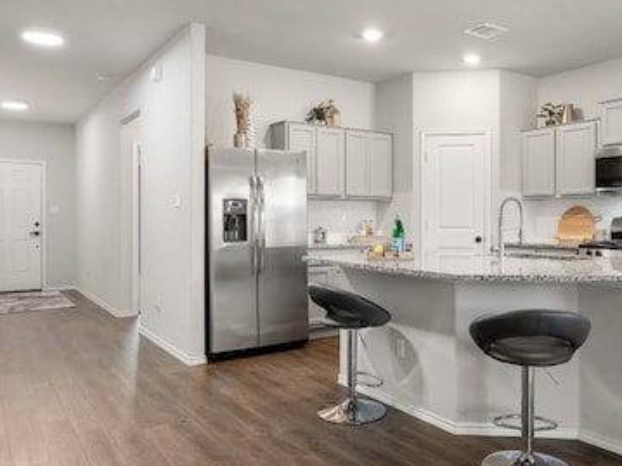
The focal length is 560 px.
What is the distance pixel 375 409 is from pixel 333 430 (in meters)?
0.36

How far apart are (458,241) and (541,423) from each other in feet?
10.4

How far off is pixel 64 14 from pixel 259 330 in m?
2.96

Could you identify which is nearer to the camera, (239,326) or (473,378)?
(473,378)

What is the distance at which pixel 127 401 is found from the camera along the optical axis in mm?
3815

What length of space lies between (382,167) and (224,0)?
2.72m

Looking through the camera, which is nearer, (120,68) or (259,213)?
(259,213)

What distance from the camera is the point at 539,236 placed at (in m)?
6.12

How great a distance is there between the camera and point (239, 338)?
4.88 meters

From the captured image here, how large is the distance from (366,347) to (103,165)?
17.6 ft

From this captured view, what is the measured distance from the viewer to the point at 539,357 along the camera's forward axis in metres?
2.35

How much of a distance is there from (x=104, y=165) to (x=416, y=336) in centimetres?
571

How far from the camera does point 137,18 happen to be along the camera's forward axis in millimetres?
4605

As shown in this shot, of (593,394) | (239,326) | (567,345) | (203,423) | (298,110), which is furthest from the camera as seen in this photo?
(298,110)

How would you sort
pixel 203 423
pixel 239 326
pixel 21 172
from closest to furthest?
pixel 203 423 < pixel 239 326 < pixel 21 172

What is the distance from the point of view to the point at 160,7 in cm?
437

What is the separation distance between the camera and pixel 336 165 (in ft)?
19.7

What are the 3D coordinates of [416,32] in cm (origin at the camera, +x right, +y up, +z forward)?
(92, 173, 479)

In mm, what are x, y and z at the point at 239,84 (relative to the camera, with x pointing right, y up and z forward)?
(-699, 1501, 5755)

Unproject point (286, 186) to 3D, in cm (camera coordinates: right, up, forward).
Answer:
(-21, 42, 514)

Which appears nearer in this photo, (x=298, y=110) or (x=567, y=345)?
(x=567, y=345)

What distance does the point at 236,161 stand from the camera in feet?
16.0

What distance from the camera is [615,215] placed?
5.37 meters
